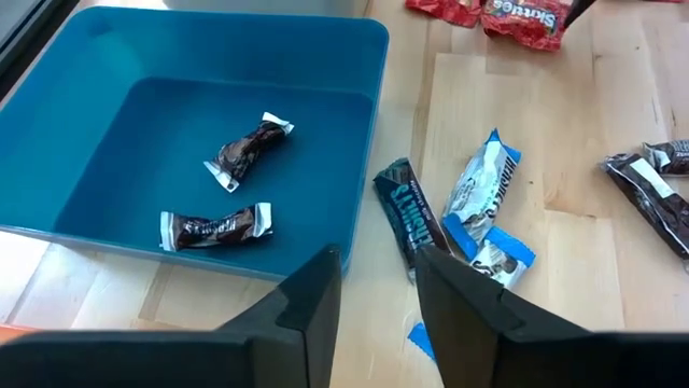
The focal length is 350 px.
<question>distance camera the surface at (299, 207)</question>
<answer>26.0 cm.</answer>
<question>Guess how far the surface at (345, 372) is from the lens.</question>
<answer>21.0 cm.</answer>
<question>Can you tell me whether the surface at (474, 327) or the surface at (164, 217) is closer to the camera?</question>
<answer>The surface at (474, 327).</answer>
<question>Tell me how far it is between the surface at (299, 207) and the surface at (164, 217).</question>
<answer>9.3 cm.</answer>
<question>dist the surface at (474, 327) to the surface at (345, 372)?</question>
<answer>16.6 cm.</answer>
